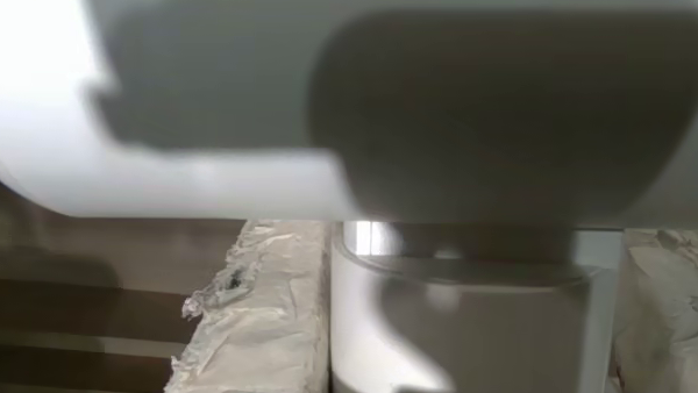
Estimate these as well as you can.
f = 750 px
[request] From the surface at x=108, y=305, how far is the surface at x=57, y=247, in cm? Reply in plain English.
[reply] Around 8.8cm.
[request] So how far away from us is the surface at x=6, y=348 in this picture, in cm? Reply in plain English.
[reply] Estimated at 78.5cm.
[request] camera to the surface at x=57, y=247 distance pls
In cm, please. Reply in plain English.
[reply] I'd say 86.8cm.
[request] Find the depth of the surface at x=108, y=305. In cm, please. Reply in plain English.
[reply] Looks like 86.2cm.
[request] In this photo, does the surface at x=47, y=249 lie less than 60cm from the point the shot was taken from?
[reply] No.
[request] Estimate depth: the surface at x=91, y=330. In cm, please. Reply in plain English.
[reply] The camera is 81.9cm from the surface at x=91, y=330.
